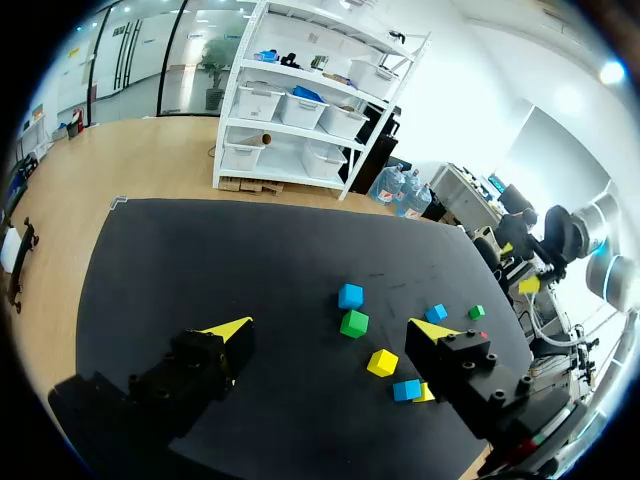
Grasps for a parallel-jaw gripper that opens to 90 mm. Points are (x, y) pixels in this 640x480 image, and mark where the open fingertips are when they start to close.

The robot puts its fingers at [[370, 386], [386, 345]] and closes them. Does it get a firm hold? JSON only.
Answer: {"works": true}

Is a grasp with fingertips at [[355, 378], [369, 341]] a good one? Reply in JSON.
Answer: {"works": false, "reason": "slips"}

